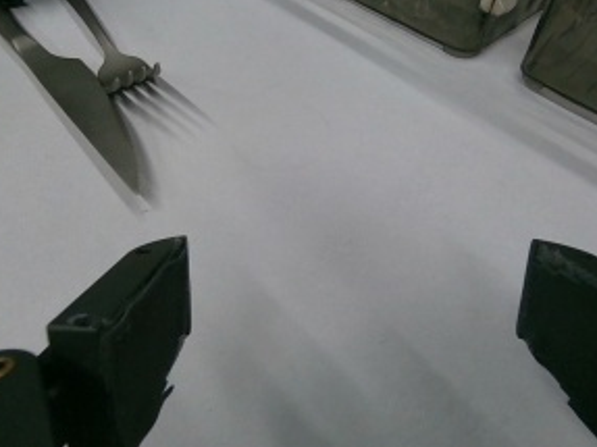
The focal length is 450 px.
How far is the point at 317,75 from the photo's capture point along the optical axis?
20.3 centimetres

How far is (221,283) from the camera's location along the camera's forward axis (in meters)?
0.142

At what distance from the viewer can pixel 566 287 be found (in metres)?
0.079

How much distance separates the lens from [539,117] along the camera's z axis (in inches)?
7.12

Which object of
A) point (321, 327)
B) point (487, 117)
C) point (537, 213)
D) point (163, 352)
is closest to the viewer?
point (163, 352)

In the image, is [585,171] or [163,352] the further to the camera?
[585,171]

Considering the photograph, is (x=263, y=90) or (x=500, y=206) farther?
(x=263, y=90)

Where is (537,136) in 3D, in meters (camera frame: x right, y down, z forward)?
(0.094, -0.034, 0.175)

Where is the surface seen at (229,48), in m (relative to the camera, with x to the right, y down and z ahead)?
(-0.033, -0.084, 0.218)

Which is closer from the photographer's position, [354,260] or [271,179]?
[354,260]

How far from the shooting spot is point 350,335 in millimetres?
130

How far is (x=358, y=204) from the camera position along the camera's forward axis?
15.8 cm

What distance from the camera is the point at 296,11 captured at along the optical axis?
9.29 inches

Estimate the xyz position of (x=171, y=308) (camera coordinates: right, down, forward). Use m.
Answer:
(-0.023, 0.016, 0.084)

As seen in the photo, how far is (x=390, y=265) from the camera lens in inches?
5.64

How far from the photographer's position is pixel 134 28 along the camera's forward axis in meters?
0.234

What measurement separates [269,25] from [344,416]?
19.0cm

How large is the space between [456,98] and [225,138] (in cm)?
9.8

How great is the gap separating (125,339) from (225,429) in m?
0.062

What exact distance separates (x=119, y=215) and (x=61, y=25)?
0.141 m

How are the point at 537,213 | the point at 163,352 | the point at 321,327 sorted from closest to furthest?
the point at 163,352 < the point at 321,327 < the point at 537,213

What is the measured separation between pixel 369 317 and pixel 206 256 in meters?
0.056
